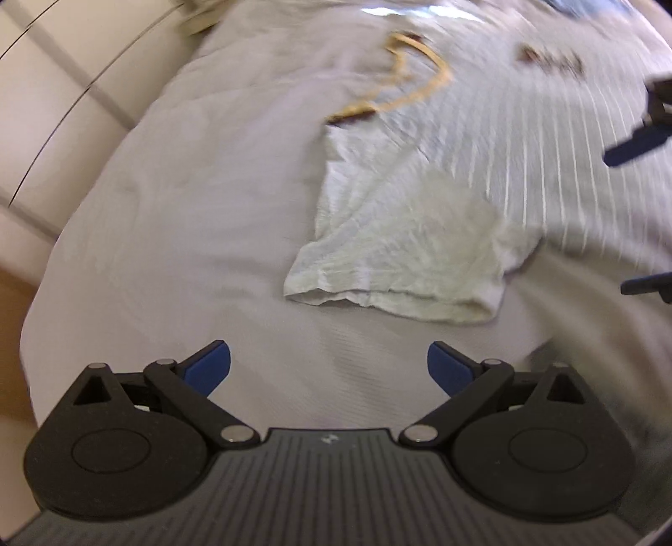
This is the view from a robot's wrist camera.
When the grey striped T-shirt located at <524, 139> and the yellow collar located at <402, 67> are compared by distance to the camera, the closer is the grey striped T-shirt.
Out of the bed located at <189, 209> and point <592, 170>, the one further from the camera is the bed located at <189, 209>.
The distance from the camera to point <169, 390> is 73mm.
